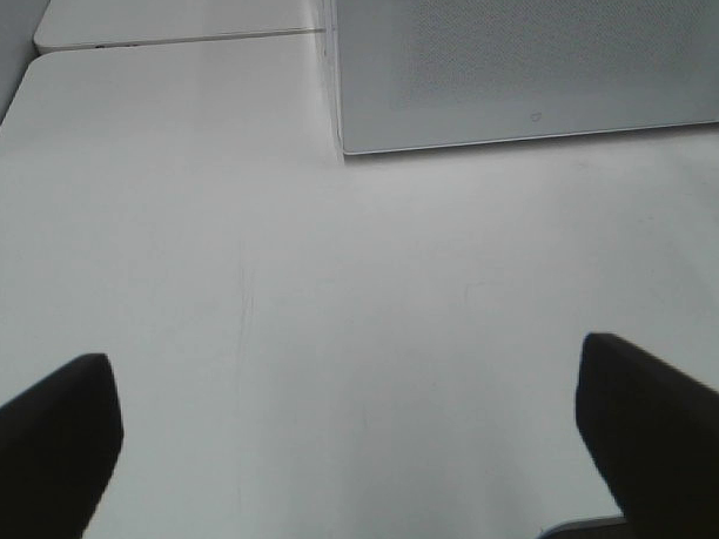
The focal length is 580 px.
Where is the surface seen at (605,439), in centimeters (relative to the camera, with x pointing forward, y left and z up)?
(11.4, -4.7, -3.2)

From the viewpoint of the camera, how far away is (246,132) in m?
0.56

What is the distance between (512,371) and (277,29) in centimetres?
49.1

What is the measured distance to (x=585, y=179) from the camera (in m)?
0.51

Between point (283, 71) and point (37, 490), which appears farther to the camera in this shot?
point (283, 71)

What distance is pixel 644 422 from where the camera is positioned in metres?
0.10

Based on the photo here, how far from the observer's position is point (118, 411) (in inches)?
4.85

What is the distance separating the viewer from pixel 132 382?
404 mm

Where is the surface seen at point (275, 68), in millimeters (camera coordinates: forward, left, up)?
(628, 92, 221)

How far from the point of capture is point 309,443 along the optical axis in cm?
37.5

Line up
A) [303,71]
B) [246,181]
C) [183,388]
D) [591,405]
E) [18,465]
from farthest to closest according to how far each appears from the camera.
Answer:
[303,71], [246,181], [183,388], [591,405], [18,465]

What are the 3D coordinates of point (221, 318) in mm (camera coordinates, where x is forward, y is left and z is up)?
(433, 103, -37)

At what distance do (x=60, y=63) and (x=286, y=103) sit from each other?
0.28 meters

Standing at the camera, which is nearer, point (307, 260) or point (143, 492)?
point (143, 492)

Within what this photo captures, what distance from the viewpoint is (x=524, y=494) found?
13.89 inches

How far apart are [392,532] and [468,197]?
0.904ft

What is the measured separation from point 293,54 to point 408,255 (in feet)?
1.03

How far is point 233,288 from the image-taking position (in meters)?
0.45

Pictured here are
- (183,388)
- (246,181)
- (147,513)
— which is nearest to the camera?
(147,513)

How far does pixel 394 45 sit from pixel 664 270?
0.873ft

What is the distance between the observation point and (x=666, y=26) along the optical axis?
44.9 centimetres

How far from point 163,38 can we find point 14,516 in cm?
68.5

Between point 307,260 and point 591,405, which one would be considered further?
point 307,260
